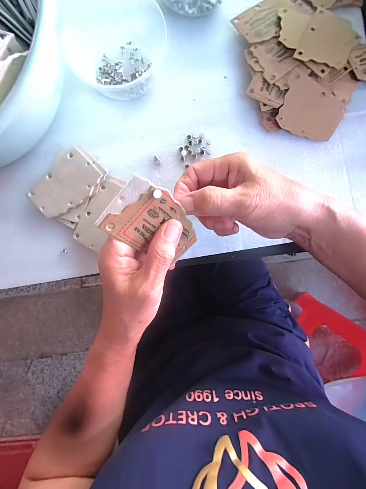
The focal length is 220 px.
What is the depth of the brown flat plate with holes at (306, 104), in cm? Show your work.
Edges: (288, 81), (343, 116)
Real size ≈ 7.7 cm
Apparent size = sqrt((343 - 288)^2 + (116 - 81)^2) = 65 px
Depth = focal length * real size / apparent size = 220 * 7.7 / 65 = 26.1 cm
